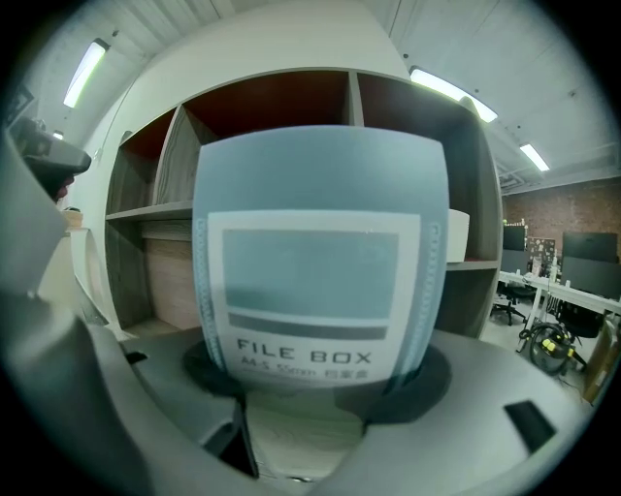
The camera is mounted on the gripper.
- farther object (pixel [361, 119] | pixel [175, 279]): Pixel [175, 279]
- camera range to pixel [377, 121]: 23 centimetres
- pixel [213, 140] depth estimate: 26 centimetres
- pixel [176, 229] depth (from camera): 30 centimetres
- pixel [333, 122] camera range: 25 centimetres
